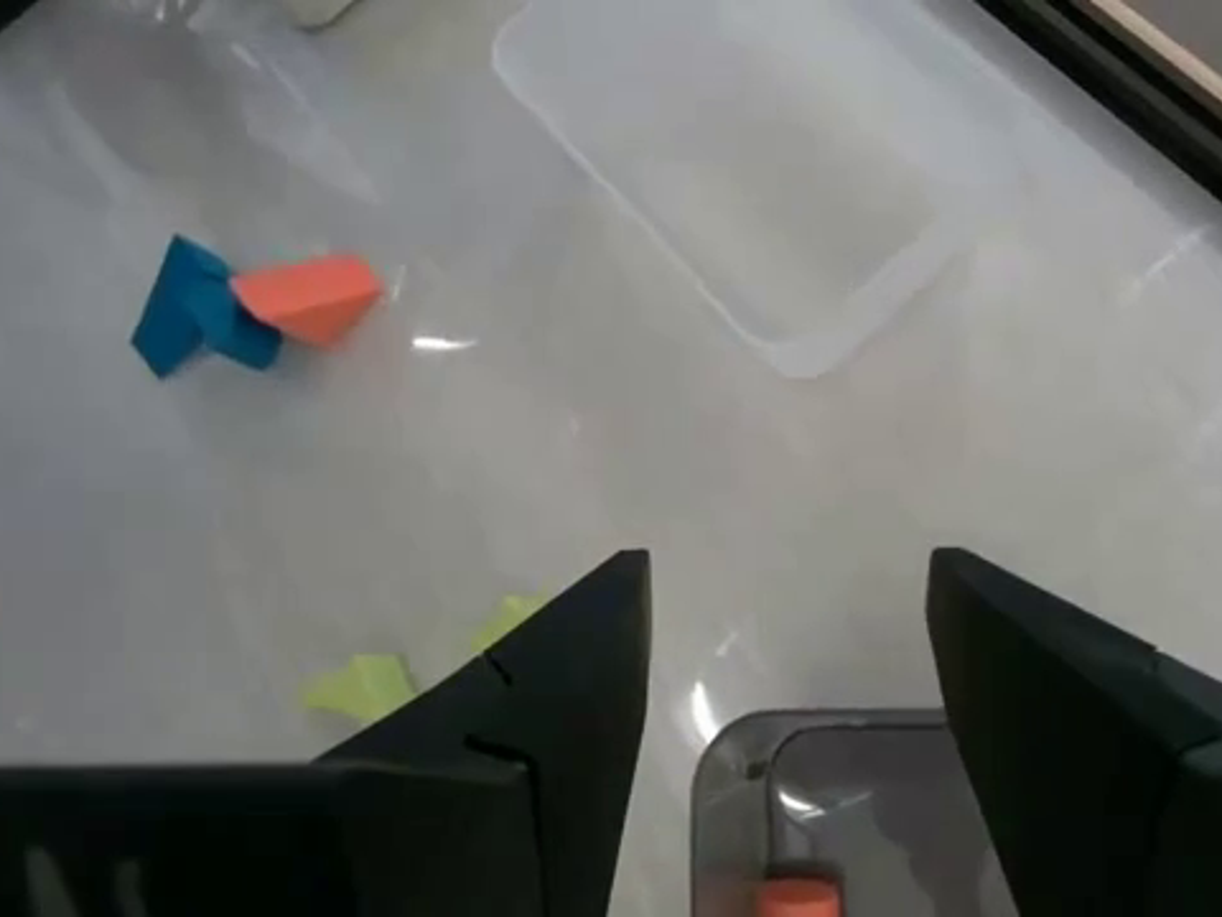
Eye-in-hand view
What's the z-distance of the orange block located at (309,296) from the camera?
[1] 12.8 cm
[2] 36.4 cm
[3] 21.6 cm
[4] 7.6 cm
[2] 36.4 cm
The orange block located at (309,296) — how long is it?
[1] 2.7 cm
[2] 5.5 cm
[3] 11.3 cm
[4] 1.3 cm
[2] 5.5 cm
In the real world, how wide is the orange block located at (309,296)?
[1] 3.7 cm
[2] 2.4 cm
[1] 3.7 cm
